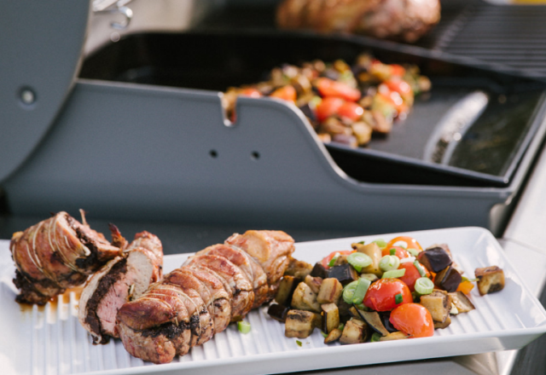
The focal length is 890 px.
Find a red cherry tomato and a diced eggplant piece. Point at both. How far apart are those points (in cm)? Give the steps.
Red cherry tomato: pixel (386, 294), depth ≈ 68.3 cm
Diced eggplant piece: pixel (435, 259), depth ≈ 71.9 cm
Gap in the image plane ≈ 5.0 cm
Depth gap = 71.9 - 68.3 = 3.6 cm
Distance = √(gap in the image plane² + depth gap²) = √(5.0² + 3.6²) = 6.2 cm
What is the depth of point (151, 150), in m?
0.857
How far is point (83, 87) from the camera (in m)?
0.835
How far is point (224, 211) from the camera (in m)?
0.890
